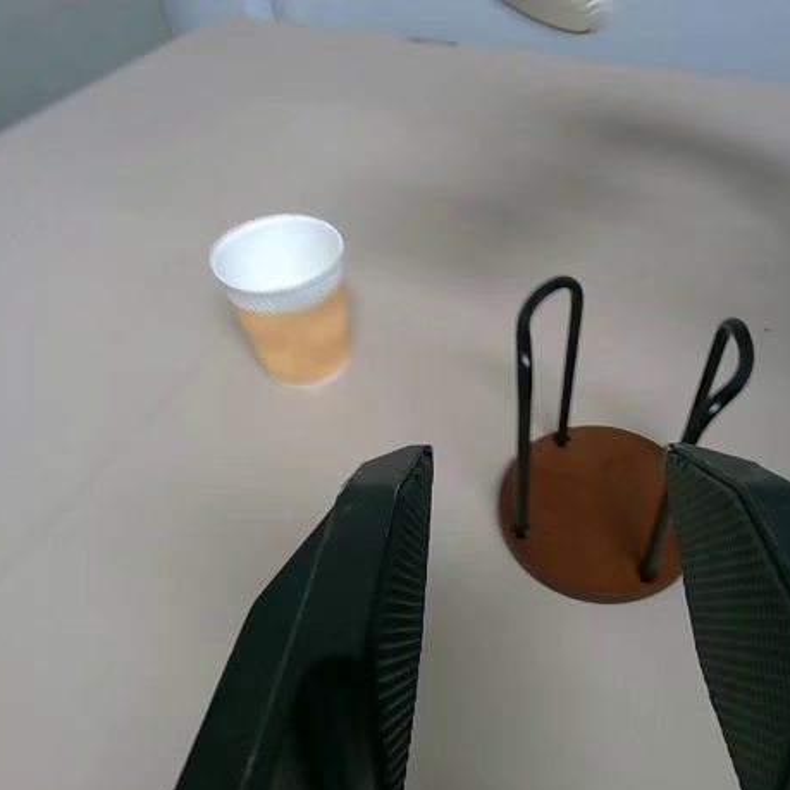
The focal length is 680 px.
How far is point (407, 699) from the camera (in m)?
0.075
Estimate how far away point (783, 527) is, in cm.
7.1
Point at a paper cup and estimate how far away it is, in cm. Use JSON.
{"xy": [277, 262], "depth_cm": 39.1}
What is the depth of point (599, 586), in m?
0.312
